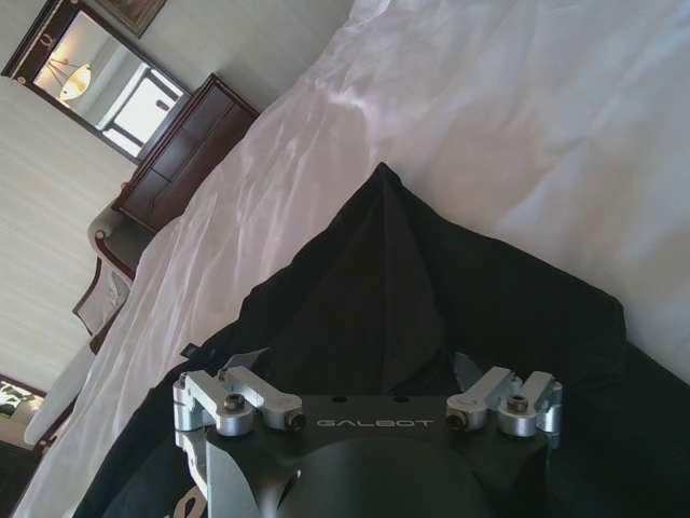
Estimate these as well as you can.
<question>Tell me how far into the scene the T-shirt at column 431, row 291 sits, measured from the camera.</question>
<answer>Around 0.250 m.</answer>
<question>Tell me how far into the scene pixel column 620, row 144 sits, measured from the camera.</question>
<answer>Around 0.218 m.</answer>
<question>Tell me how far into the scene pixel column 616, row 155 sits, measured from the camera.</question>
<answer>Around 0.216 m.</answer>
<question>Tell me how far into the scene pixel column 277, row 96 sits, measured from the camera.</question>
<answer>Around 3.166 m.</answer>
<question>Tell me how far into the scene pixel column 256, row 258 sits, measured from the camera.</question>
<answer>Around 0.548 m.</answer>
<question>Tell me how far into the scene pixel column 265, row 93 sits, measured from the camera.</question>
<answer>Around 3.155 m.</answer>
